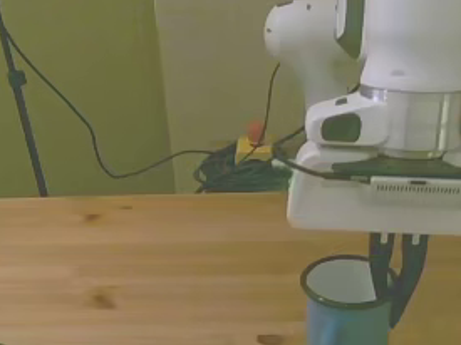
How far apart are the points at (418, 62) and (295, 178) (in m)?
0.133
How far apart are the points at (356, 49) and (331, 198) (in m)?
0.127
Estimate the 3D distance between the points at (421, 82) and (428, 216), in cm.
12.0
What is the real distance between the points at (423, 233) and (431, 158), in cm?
7.3
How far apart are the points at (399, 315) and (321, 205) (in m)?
0.132
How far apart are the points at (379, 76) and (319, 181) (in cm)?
10.0
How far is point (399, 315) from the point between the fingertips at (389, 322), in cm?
1.9
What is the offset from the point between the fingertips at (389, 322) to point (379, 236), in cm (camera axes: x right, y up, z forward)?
-1.9, 8.0, -4.3
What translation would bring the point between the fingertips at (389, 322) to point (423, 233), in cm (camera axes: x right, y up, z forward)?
1.8, 8.3, -4.7
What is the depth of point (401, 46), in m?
0.491
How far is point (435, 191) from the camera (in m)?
0.551
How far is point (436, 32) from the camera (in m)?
0.480
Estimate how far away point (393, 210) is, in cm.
56.0
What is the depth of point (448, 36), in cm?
48.3
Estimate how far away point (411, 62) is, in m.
0.494
